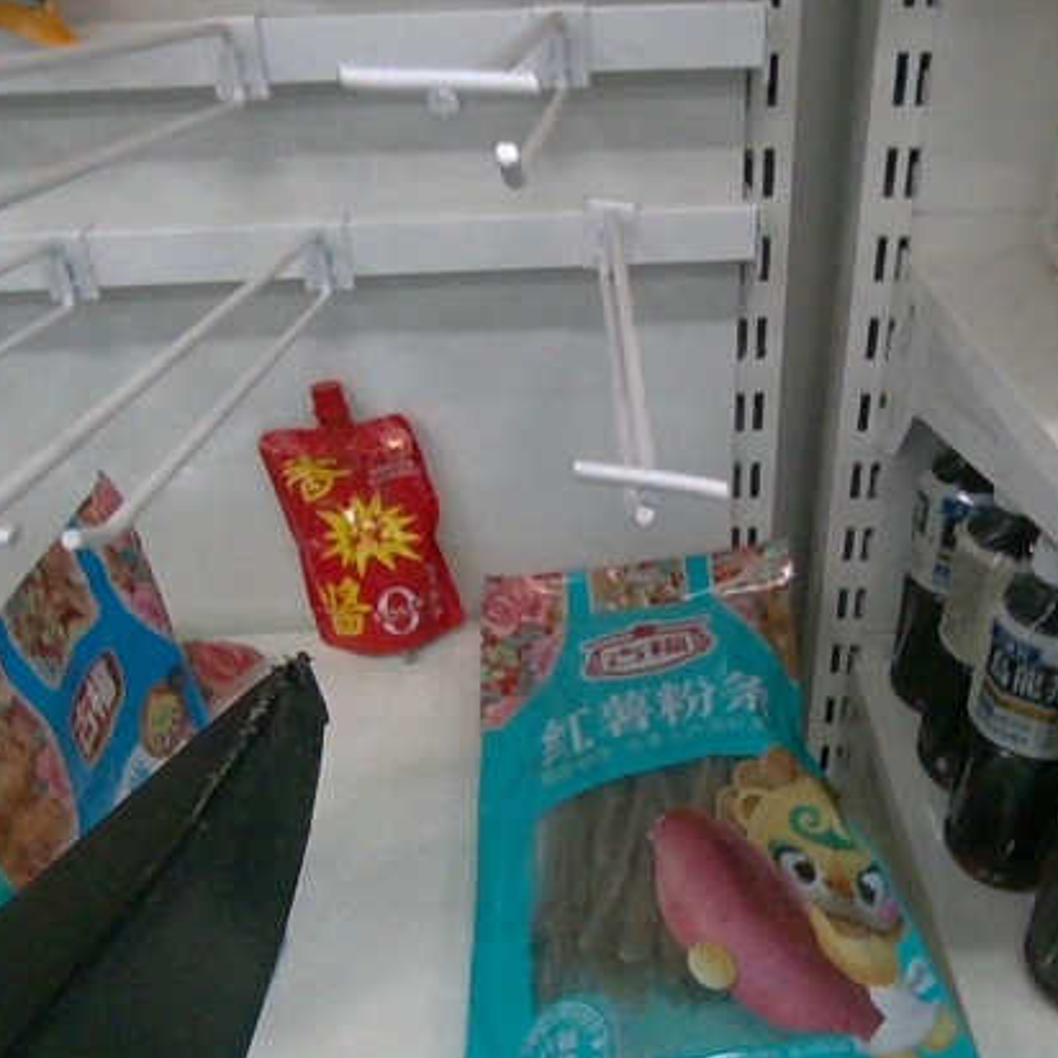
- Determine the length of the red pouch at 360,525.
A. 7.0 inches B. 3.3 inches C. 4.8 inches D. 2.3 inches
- A
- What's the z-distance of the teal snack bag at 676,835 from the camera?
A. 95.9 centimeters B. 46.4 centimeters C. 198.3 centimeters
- B
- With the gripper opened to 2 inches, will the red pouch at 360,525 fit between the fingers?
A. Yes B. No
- B
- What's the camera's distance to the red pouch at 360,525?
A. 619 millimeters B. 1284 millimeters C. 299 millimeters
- A
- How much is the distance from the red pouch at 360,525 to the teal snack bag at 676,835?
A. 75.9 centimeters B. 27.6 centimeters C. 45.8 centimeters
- B
